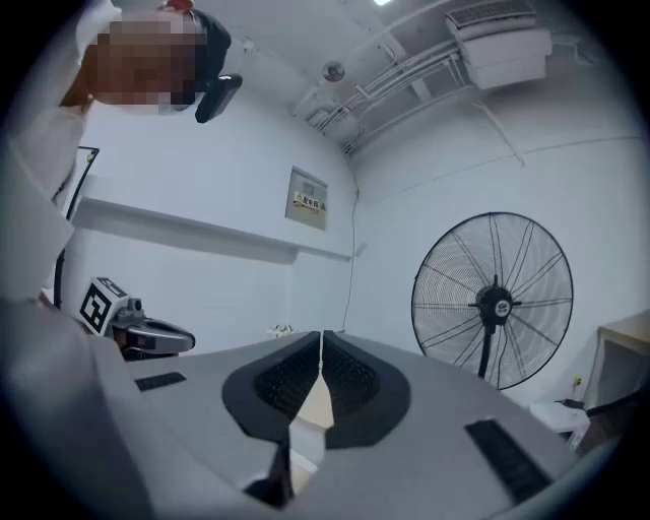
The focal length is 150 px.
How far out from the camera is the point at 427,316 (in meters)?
0.68

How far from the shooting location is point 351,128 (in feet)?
5.43

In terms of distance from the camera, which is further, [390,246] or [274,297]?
[390,246]

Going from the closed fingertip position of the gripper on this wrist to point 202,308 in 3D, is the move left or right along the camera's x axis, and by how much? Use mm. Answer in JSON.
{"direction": "left", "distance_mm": 823}

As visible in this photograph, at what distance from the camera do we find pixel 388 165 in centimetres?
161.0

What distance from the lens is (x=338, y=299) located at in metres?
1.60

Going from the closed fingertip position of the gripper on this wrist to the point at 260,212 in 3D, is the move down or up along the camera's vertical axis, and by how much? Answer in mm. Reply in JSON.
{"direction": "up", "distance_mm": 400}

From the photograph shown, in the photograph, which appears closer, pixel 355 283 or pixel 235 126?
pixel 235 126

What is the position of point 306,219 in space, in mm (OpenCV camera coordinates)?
(-175, -365, 1412)

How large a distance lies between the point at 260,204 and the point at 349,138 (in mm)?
1686

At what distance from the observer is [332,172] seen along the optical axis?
5.672ft

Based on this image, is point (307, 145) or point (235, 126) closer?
point (235, 126)

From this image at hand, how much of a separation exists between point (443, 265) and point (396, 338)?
99.3cm

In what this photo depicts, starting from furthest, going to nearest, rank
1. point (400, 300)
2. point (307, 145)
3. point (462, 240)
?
point (307, 145) → point (400, 300) → point (462, 240)

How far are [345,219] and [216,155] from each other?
1402 millimetres

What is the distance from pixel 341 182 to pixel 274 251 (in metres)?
1.23

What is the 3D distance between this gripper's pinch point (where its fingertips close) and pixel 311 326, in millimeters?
1362

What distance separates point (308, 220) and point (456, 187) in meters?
1.41

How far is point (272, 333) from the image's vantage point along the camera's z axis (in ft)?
2.50

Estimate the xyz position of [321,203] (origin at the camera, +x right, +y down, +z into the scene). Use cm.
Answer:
(-3.7, -58.6, 158.0)

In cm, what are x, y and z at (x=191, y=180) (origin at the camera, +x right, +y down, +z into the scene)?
(-87.9, -51.8, 75.9)

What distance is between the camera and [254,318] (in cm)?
109.7

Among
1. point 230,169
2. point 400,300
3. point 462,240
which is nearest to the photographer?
point 462,240

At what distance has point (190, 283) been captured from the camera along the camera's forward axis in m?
0.83

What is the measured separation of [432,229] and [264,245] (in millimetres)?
1477

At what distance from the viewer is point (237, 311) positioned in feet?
3.34

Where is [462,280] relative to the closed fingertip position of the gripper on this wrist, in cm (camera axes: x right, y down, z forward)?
(65.0, 5.1, 46.8)
